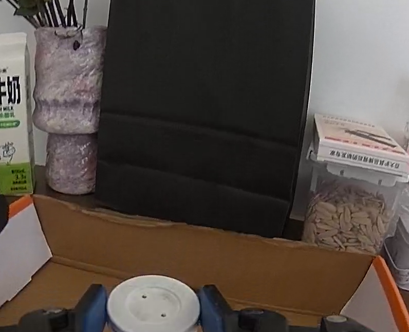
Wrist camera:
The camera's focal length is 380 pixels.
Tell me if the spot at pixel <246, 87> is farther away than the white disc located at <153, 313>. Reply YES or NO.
YES
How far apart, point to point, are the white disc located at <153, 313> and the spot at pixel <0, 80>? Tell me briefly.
Estimated: 455mm.
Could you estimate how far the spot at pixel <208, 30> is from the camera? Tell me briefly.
Roughly 420mm.
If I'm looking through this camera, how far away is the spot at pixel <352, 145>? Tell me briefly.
It's about 352mm away.
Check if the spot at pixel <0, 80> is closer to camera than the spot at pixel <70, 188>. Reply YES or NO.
YES
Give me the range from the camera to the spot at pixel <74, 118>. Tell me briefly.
That's 492mm.
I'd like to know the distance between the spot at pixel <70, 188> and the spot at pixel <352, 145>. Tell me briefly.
Approximately 390mm.
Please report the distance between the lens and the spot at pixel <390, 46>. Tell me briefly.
451mm or so.
